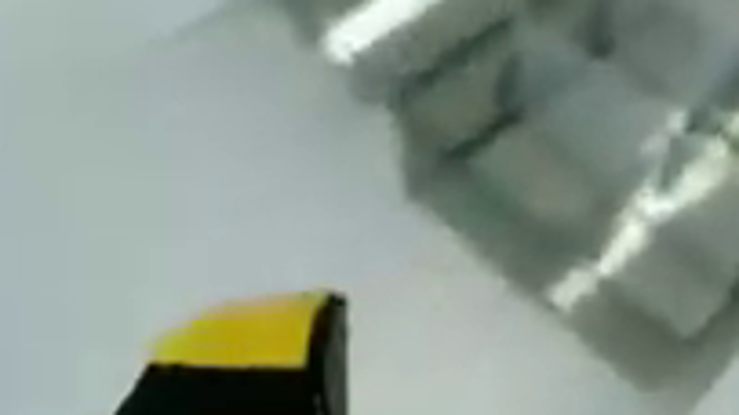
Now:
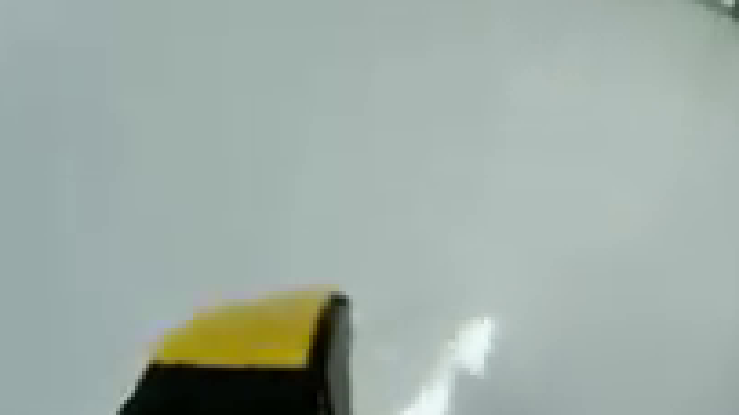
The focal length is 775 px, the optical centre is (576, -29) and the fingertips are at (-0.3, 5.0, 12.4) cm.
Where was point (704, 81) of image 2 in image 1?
[475, 345]
